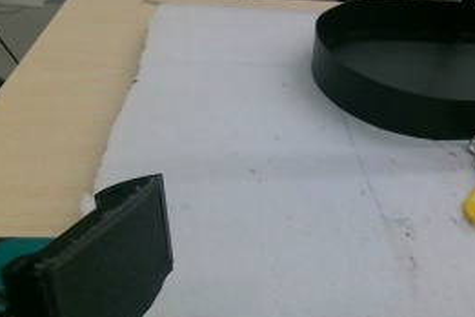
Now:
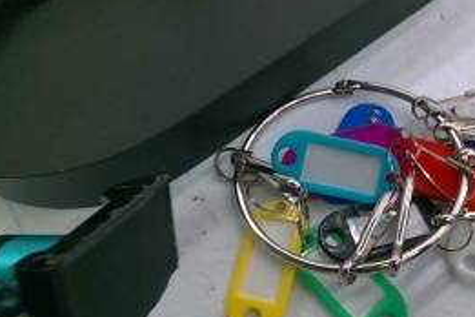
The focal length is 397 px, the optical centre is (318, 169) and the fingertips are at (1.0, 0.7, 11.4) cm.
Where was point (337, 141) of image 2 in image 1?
out of view
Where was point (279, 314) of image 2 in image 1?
out of view
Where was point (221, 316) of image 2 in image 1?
[458, 208]
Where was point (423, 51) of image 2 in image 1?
out of view
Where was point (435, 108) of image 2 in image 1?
out of view
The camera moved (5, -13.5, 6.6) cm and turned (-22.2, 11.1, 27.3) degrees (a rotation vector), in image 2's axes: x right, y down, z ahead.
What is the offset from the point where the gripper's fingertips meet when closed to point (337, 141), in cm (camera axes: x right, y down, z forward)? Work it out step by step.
In image 1: out of view, so can't triangulate
Depth: about 14.6 cm
Right of the camera = (x - centre x) * depth / focal length = (337 - 318) * 14.6 / 397 = 0.7 cm
Down from the camera = (y - centre y) * depth / focal length = (141 - 169) * 14.6 / 397 = -1.0 cm
Offset = (right, down, depth) - fingertips = (0.7, -1.0, 14.6) - (1.0, 0.7, 11.4) = (-0.3, -1.7, 3.2) cm
Would closing now pinch that exact spot? no
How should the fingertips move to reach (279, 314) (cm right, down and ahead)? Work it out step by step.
In image 1: out of view, so can't triangulate
Depth: about 13.3 cm
Right of the camera = (x - centre x) * depth / focal length = (279 - 318) * 13.3 / 397 = -1.3 cm
Down from the camera = (y - centre y) * depth / focal length = (314 - 169) * 13.3 / 397 = 4.9 cm
Offset = (right, down, depth) - fingertips = (-1.3, 4.9, 13.3) - (1.0, 0.7, 11.4) = (-2.3, 4.2, 1.9) cm
Would closing now pinch that exact spot? no
